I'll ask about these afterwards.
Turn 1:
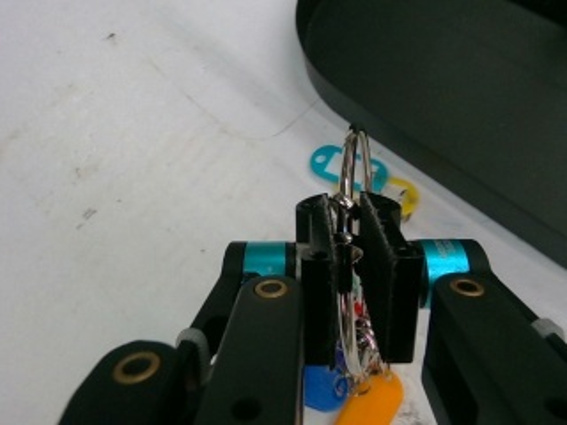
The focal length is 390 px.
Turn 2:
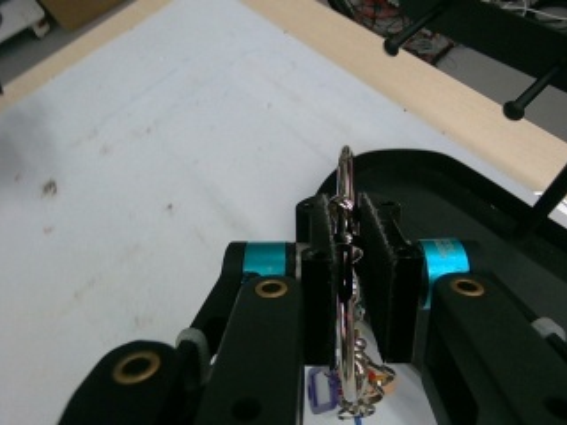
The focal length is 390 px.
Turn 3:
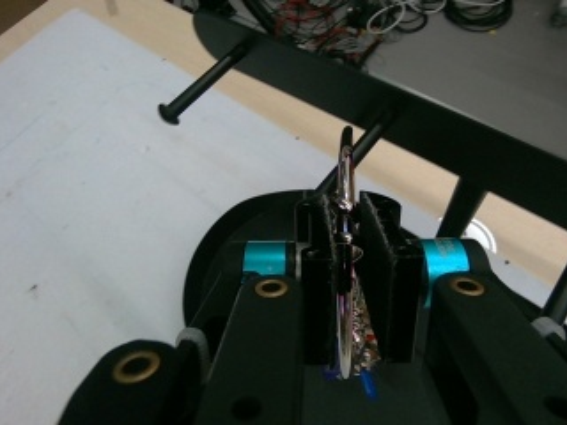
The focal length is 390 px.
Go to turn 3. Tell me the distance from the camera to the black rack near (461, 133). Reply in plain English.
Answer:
It's 10.9 cm away.
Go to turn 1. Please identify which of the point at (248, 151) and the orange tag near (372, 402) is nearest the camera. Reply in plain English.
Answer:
The orange tag near (372, 402) is nearer.
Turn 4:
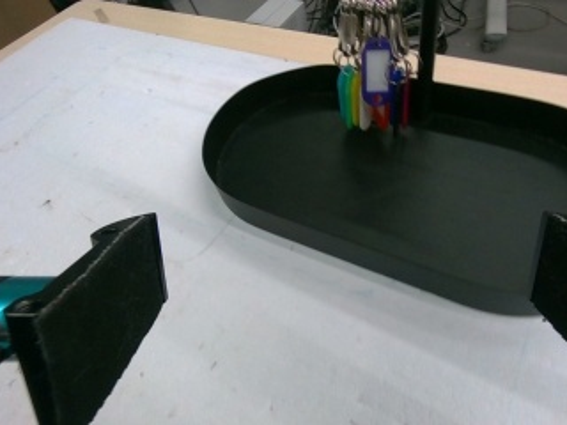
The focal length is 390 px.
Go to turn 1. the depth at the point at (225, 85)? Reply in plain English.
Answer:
Roughly 26.5 cm.
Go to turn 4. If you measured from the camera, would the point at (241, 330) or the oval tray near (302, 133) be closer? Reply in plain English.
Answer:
the point at (241, 330)
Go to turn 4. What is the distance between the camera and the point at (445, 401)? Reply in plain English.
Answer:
Estimated at 19.2 cm.
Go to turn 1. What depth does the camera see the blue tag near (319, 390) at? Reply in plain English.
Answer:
It's about 18.3 cm away.
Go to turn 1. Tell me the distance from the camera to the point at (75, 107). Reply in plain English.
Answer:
Roughly 28.5 cm from the viewpoint.
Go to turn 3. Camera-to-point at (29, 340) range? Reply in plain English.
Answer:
Roughly 31.8 cm.
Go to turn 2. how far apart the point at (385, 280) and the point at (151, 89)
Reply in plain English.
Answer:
They're about 48.0 cm apart.
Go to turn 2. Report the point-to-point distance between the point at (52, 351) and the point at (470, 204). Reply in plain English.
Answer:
Roughly 39.3 cm in a straight line.
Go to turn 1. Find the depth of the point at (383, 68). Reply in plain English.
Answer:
It's 24.5 cm away.
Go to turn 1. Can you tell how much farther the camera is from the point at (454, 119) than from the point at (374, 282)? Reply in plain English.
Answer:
13.5 cm.
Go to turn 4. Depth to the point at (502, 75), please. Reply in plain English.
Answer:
Somewhere near 35.3 cm.
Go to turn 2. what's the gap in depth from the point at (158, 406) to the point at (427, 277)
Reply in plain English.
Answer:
Roughly 2.9 cm.
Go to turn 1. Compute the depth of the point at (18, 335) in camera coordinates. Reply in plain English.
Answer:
The depth is 23.5 cm.
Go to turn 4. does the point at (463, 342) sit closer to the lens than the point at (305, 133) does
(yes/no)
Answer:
Yes.
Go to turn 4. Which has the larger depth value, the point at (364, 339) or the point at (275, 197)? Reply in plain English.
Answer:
I'd go with the point at (275, 197).
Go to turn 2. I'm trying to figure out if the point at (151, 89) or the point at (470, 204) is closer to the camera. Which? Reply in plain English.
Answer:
The point at (470, 204).
